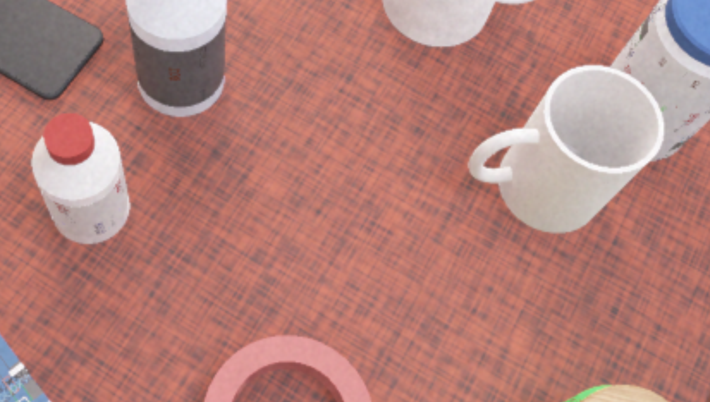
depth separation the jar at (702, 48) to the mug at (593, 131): 9.7 cm
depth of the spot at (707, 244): 72.6 cm
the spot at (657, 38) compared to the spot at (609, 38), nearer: the spot at (657, 38)
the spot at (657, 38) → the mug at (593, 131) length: 9.4 cm
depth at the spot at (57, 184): 57.8 cm
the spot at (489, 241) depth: 70.3 cm
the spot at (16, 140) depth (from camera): 68.1 cm
